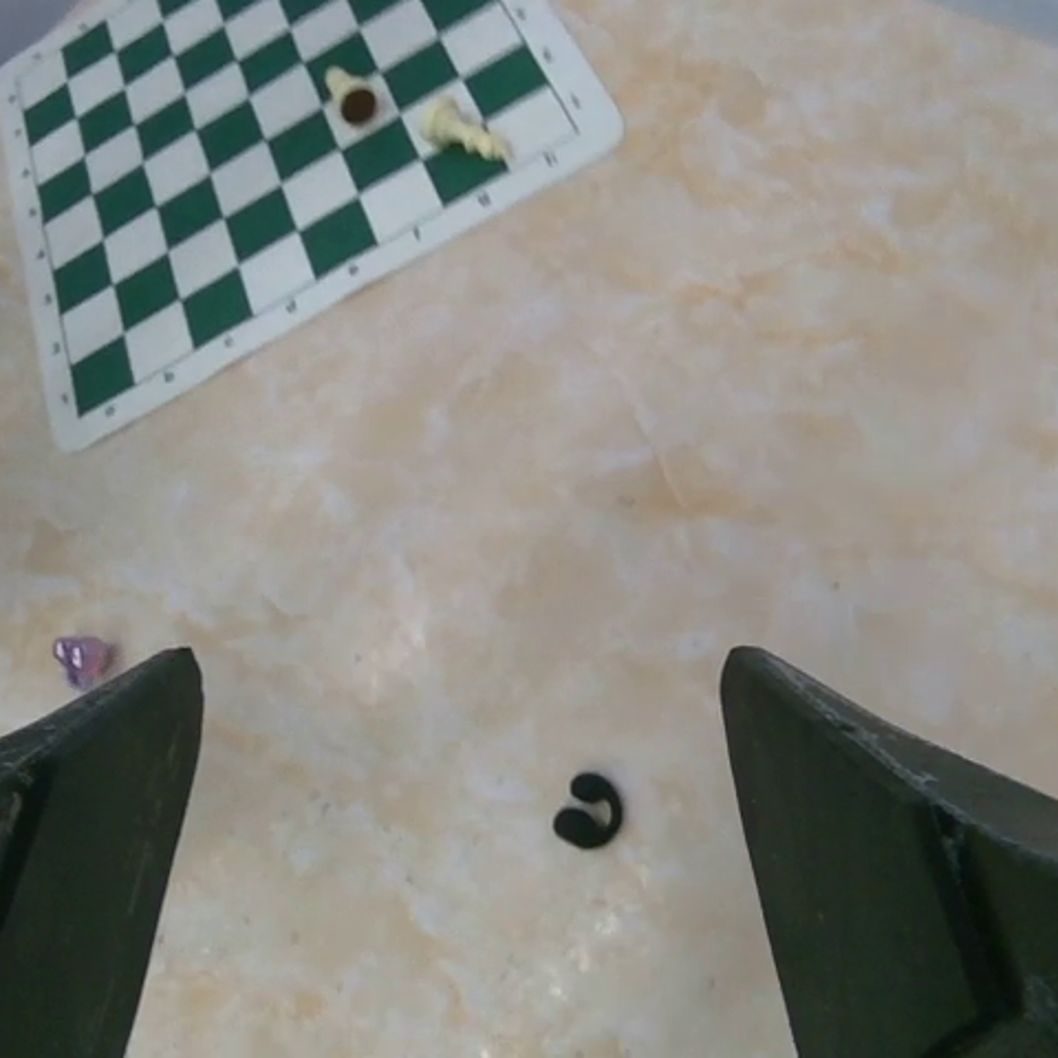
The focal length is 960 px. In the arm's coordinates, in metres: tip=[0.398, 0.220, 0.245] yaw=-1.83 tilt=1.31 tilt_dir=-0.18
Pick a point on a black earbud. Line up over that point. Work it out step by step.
Black earbud: at (580, 827)
Spot straight below the gripper: (644, 842)
Gap right in the image ≈ -0.022 m
Gap up in the image ≈ 0.005 m
Image right, in the arm's axes = (cos(yaw), sin(yaw)) = (cos(-1.83), sin(-1.83)) = (-0.256, -0.967)
Image up, in the arm's axes = (-sin(yaw), cos(yaw)) = (0.967, -0.256)
Move = gap right · image right + gap up · image up = -0.022 · (-0.256, -0.967) + 0.005 · (0.967, -0.256) = (0.010, 0.020) m
Target = tip + move = (0.398, 0.220) + (0.010, 0.020) = (0.408, 0.240) m
Length of the move = √(0.010² + 0.020²) = 0.022 m
Lined up before moving (within 0.02 m)? 0.022 ≥ 0.02, so no
